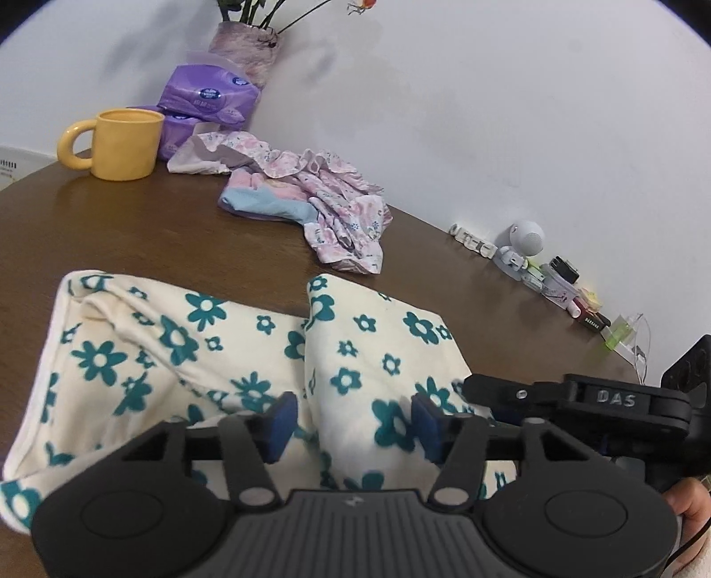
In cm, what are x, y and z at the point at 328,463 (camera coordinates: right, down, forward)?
(-1.2, 6.6, 14.2)

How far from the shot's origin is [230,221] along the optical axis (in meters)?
0.332

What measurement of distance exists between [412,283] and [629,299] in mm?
880

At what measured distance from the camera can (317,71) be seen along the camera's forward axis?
500 millimetres

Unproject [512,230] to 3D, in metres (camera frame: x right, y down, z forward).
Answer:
(0.350, -0.200, 0.654)

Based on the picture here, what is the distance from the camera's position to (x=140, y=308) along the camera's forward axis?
0.160m

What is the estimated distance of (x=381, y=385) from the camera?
0.162m

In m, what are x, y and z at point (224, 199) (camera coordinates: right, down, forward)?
(-0.146, -0.136, 0.332)

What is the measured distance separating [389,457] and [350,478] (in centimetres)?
1.9

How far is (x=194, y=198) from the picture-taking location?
13.32 inches

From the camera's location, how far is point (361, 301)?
213mm

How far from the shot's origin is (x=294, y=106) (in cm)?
54.4

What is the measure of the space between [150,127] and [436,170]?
1.762 feet

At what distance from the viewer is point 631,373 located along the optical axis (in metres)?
0.653

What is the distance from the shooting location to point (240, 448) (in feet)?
0.254

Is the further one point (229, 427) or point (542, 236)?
point (542, 236)

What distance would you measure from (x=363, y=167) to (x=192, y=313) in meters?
0.542

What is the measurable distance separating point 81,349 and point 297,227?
0.291 meters

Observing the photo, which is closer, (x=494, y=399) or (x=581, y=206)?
(x=494, y=399)

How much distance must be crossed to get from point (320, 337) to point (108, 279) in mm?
137

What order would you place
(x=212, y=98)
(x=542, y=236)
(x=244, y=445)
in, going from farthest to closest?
(x=542, y=236)
(x=212, y=98)
(x=244, y=445)

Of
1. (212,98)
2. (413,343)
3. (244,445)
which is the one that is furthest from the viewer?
(212,98)

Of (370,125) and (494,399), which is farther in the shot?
(370,125)
